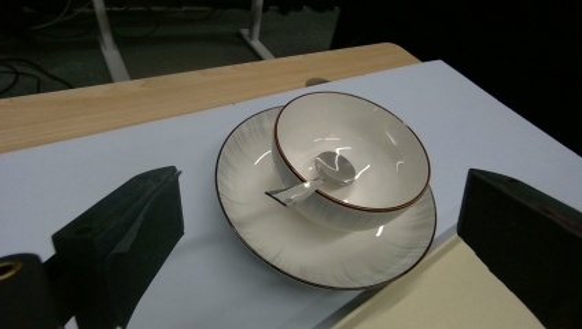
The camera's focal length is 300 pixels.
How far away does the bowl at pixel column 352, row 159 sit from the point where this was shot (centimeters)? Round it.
26 centimeters
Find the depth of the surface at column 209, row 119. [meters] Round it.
0.30 meters
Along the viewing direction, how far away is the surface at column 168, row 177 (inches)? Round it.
3 inches
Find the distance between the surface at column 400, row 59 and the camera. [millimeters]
531 millimeters
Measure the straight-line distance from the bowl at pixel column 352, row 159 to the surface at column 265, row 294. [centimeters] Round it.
13 centimeters
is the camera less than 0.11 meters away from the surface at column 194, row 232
No
